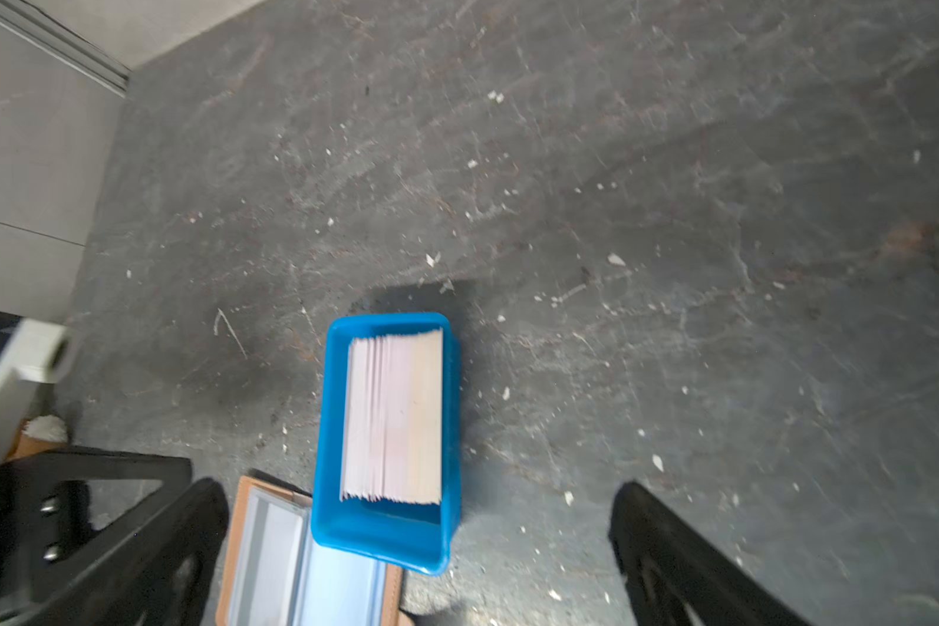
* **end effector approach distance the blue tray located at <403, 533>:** 9 cm
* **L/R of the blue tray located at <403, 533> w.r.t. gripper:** left
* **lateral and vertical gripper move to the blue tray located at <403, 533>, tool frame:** left by 1 cm, down by 16 cm
